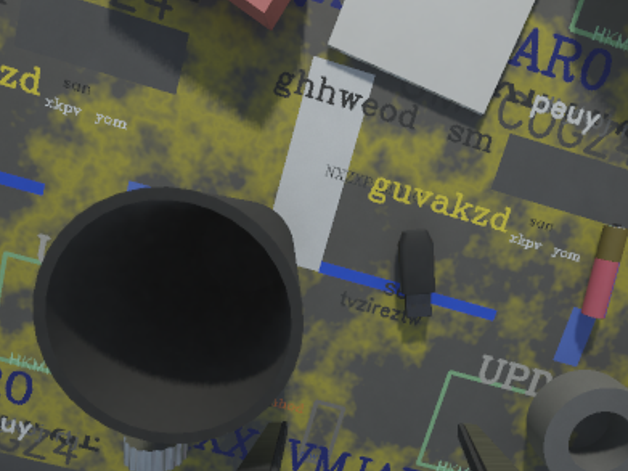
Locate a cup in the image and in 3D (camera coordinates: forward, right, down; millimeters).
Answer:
[171, 312], at (164, -52, 29)

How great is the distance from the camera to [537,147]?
0.655 feet

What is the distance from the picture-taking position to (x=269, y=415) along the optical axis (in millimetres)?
223

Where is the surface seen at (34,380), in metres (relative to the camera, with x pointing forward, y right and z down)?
(0.224, -0.137, 0.072)

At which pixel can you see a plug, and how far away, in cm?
(416, 272), 19.9 cm

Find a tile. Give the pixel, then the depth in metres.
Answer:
[439, 20], 0.190 metres

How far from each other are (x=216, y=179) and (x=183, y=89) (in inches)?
1.64

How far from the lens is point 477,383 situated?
21.7 centimetres

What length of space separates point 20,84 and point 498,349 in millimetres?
255

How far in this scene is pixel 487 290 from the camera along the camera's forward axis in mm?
210

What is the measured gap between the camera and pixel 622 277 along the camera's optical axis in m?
0.207

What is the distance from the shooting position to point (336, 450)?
0.736ft

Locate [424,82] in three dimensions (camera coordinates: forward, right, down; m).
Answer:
(0.194, 0.050, -0.067)

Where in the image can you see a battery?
(604,270)

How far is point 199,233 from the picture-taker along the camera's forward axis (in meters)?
0.200

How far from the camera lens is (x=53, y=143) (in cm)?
20.7
